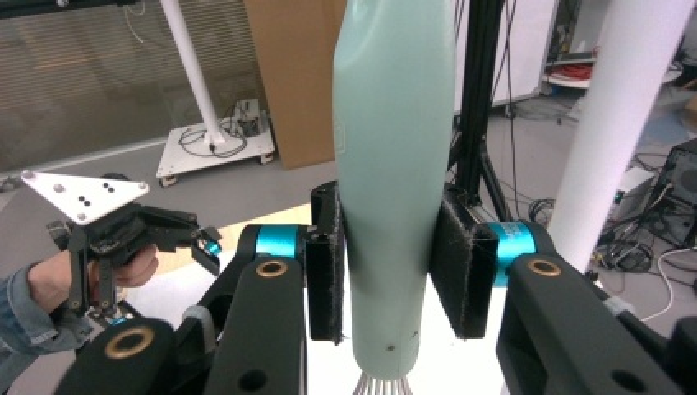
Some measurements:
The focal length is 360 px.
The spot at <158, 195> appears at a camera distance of 6.4 feet.
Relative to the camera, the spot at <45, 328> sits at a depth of 1.3 feet.
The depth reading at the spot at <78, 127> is 7.6 feet.
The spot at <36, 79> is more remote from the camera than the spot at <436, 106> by 6.7 feet.
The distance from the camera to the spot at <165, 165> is 6.8 feet.
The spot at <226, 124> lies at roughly 7.7 feet from the camera.
